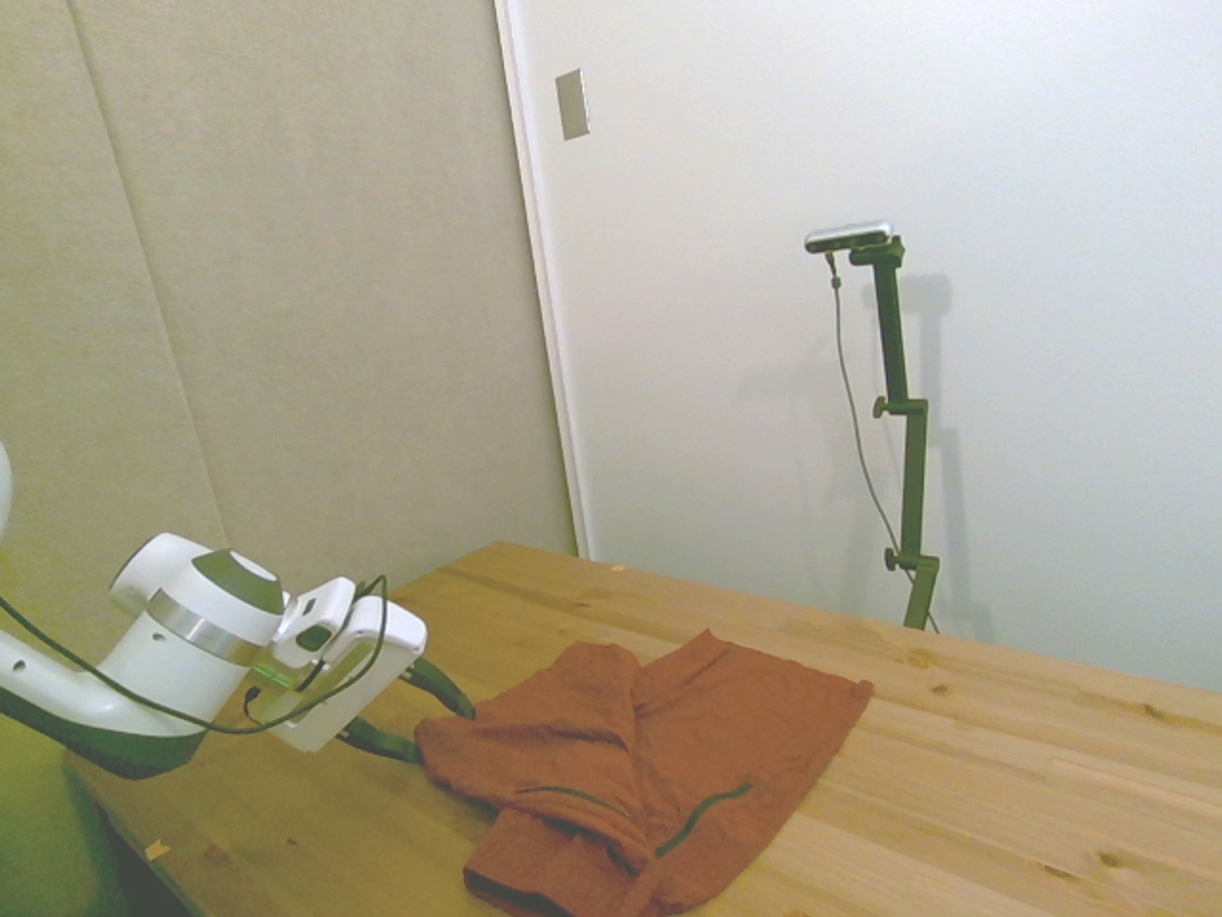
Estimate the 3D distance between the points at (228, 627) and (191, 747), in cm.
9.7
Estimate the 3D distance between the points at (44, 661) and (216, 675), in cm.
11.5
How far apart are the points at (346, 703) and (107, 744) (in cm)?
23.4
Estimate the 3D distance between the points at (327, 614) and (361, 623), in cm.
3.2
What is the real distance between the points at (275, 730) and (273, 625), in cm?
20.1
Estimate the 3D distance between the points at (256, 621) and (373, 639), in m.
0.125
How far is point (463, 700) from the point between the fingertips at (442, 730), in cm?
4.9
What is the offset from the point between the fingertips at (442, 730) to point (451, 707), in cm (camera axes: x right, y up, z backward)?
1.7, 3.5, 3.2
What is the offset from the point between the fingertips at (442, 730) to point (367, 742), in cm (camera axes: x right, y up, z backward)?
-7.5, -0.7, 1.4
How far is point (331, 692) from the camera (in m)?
0.746
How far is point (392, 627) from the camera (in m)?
0.716
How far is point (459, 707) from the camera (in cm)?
77.7
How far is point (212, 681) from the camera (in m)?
0.591
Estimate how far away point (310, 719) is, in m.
0.763
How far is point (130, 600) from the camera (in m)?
0.650
